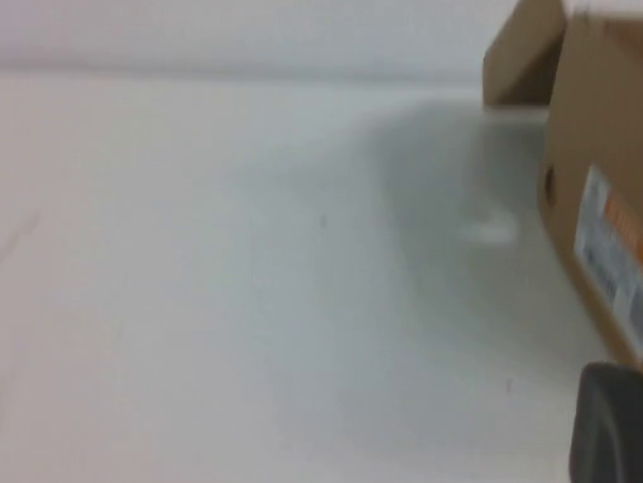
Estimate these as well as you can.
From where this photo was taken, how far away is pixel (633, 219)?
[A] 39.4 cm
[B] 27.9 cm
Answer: A
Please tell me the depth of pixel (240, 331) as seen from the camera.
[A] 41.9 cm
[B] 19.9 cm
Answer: A
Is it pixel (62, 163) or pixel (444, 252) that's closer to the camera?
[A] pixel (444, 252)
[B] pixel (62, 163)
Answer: A
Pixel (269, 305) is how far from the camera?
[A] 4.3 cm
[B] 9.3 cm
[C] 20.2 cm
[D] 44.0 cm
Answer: D
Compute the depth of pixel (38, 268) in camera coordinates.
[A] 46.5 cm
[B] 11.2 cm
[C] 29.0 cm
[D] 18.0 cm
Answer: A
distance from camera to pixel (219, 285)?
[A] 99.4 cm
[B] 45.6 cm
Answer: B
